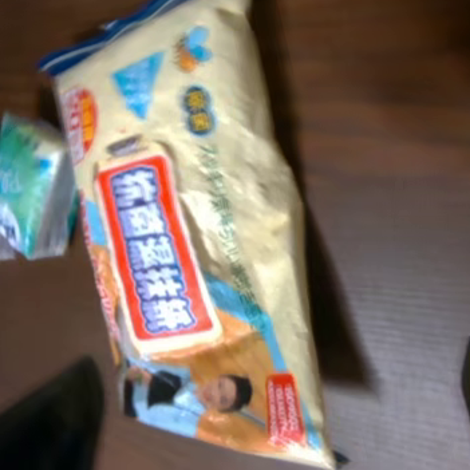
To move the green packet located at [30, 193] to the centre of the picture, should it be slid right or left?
Right.
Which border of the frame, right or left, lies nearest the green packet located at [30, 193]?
Left.
